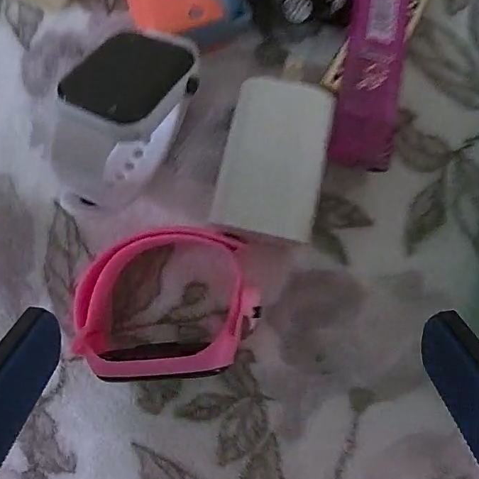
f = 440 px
[request] If a sheet were pulled sideways across the picture so it covered the white charger before the white watch, which side would it come from, left or right?
[reply] right
[request] A lid slides in horizontally and hides the white watch only after hiding the white charger. From which side of the image does it enter: right or left?
[reply] right
